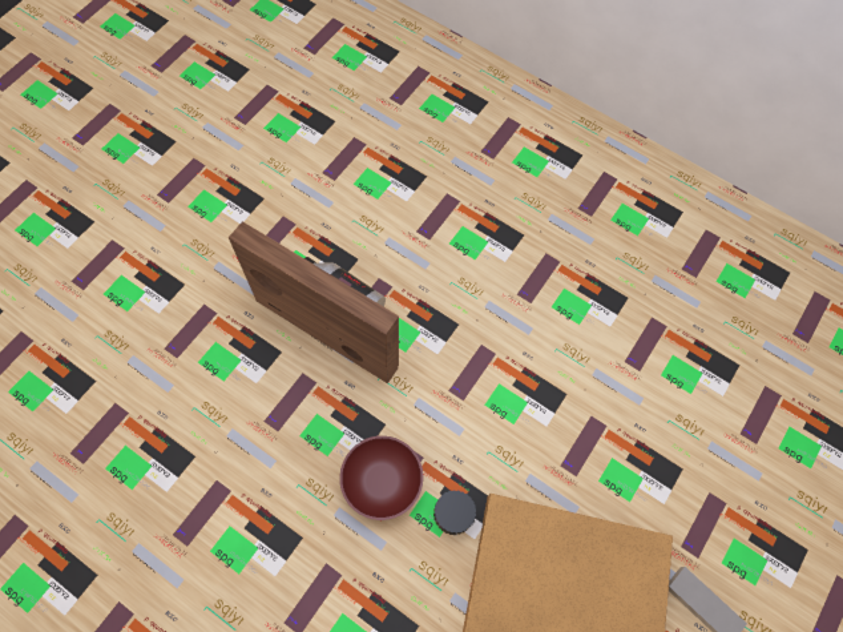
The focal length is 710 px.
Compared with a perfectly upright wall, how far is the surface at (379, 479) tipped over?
90 deg
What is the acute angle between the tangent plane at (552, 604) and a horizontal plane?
0 deg
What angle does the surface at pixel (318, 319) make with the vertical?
0 deg
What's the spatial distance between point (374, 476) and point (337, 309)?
9.0 inches
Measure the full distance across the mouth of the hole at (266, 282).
1.9 inches
